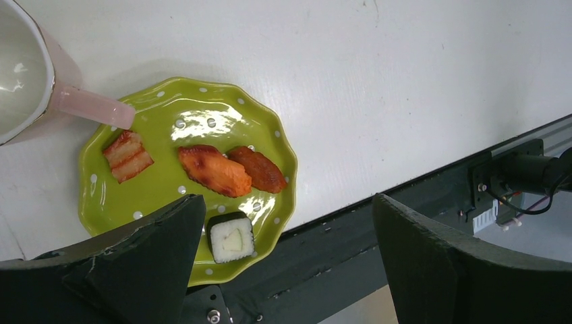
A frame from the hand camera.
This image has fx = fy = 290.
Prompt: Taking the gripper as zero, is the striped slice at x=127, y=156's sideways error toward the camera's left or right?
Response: left

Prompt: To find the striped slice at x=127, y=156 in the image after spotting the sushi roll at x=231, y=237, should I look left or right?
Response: left

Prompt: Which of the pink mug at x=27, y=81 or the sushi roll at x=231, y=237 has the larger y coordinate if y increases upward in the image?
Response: the pink mug

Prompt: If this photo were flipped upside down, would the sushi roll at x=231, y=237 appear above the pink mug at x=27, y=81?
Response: yes

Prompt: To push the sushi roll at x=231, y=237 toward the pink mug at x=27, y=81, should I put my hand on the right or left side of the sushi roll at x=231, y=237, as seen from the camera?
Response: right

